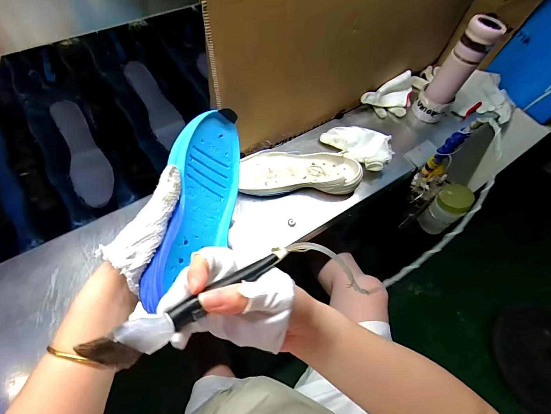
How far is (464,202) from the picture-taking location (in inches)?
27.58

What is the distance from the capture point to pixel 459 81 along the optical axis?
2.325 feet

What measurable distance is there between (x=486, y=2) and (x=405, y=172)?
477 millimetres

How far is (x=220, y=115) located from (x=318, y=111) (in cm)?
40.2

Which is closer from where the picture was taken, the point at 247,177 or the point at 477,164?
the point at 247,177

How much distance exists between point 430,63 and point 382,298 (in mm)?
695

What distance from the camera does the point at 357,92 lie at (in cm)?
75.3

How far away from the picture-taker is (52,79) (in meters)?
0.767

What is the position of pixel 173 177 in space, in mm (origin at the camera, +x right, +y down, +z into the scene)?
(-108, -31, 322)

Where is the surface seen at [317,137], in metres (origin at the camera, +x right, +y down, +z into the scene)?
(0.102, -0.166, 0.730)

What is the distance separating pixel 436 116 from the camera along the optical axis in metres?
0.792

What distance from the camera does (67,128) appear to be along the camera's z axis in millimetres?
638

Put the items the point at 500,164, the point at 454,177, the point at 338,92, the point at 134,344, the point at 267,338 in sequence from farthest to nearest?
1. the point at 454,177
2. the point at 500,164
3. the point at 338,92
4. the point at 267,338
5. the point at 134,344

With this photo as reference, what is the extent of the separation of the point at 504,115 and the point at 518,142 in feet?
0.348

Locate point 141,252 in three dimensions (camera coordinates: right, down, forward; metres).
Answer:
(-0.131, 0.044, 0.299)

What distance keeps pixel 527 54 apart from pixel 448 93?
1.329 ft

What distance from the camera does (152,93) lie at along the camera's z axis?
72.8 cm

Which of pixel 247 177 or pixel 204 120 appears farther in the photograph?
pixel 247 177

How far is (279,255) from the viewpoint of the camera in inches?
10.72

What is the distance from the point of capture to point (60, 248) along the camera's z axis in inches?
21.00

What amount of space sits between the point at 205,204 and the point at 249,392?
11.26 inches

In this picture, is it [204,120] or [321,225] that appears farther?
[321,225]

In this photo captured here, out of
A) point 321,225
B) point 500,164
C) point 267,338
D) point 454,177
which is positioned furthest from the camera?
point 454,177
